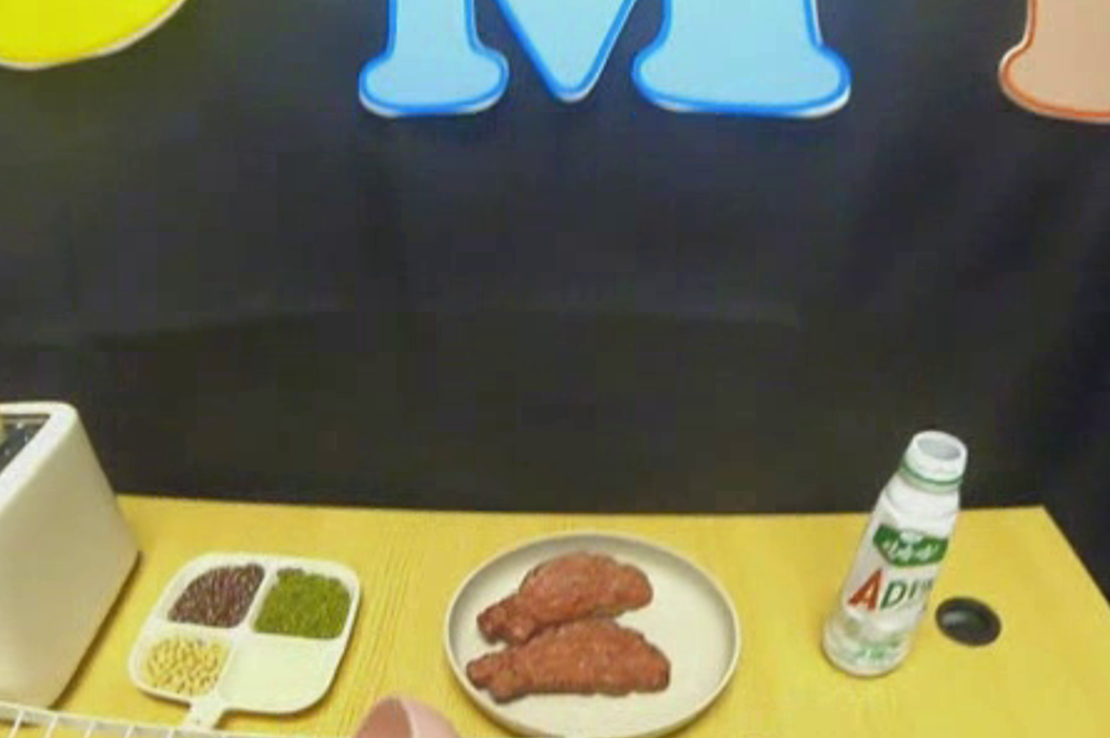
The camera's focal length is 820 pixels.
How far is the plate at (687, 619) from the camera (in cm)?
58.4
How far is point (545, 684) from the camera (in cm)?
51.1
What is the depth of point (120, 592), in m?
0.609
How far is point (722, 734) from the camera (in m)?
0.490
